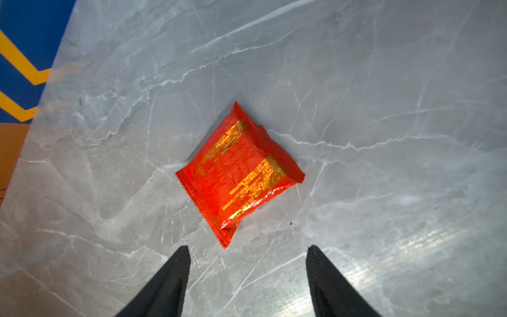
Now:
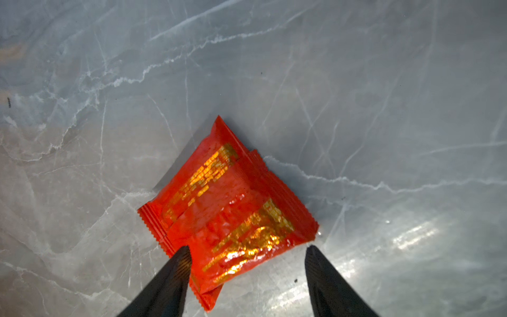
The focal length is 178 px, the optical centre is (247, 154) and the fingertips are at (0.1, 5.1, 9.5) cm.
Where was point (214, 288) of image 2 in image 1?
[230, 225]
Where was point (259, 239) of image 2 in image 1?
[263, 182]
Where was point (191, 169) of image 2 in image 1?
[217, 137]
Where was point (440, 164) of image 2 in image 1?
[386, 128]
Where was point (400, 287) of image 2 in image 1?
[366, 221]
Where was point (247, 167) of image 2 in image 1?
[254, 134]
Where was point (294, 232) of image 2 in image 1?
[287, 176]
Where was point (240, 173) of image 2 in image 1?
[250, 137]
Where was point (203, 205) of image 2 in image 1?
[224, 161]
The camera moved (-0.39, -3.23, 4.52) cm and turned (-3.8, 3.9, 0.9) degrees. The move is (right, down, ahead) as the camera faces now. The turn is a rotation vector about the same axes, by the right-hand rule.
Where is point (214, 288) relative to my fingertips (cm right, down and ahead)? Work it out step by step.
In image 1: (230, 225)
Lens distortion: small
Corrected for the turn = (230, 225) rotated by (3.8, -3.9, -0.9) degrees = (219, 213)
Parallax in y = 213 - 288 = -75 px
Pixels from centre = 213 - 154 = 59 px
Depth = (focal length * move down - pixels from centre * move ahead) / parallax = (178 * (-3.23) - 59 * 4.52) / (-75) = (-574.94 - 266.68) / (-75) = -841.62 / (-75) = 11.2 cm
Right of the camera: about -2.1 cm
Down from the camera: about 7.9 cm
Offset = (right, down, depth) - fingertips = (-2.1, 7.9, 11.2) - (0.1, 5.1, 9.5) = (-2.2, 2.8, 1.7) cm
If I closed now, would that point be between the fingertips? no
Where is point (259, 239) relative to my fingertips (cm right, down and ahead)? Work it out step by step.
In image 1: (263, 182)
Lens distortion: small
Corrected for the turn = (263, 182) rotated by (3.8, -3.9, -0.9) degrees = (251, 170)
Parallax in y = 170 - 239 = -69 px
Pixels from centre = 170 - 154 = 16 px
Depth = (focal length * move down - pixels from centre * move ahead) / parallax = (178 * (-3.23) - 16 * 4.52) / (-69) = (-574.94 - 72.32) / (-69) = -647.26 / (-69) = 9.4 cm
Right of the camera: about 0.6 cm
Down from the camera: about 4.2 cm
Offset = (right, down, depth) - fingertips = (0.6, 4.2, 9.4) - (0.1, 5.1, 9.5) = (0.5, -0.9, -0.1) cm
If I closed now, would that point be between the fingertips? yes
